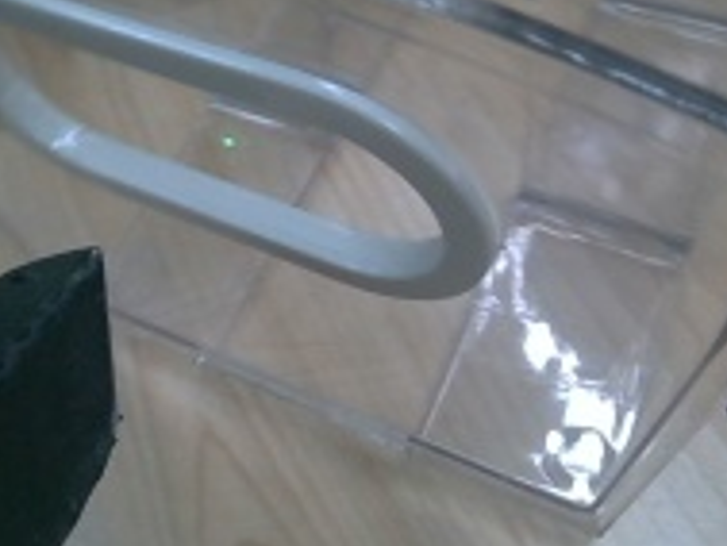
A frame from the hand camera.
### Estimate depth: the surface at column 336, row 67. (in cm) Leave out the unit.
26.0

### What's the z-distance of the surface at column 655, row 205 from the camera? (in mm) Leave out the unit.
228

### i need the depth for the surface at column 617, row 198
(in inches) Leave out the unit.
9.0

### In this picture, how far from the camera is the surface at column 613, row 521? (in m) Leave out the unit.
0.190

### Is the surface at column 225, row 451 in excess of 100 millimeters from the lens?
yep

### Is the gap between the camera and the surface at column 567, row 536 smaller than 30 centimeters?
yep

